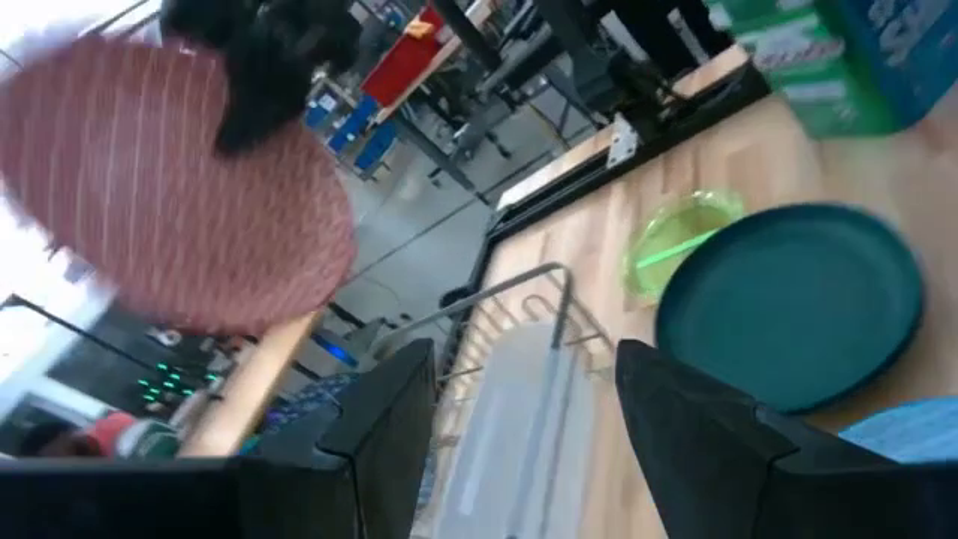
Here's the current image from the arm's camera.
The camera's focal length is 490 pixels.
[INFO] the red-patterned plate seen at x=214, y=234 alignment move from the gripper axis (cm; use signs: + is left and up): +18.4, -2.7
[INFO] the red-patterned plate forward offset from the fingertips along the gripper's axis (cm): 20.4
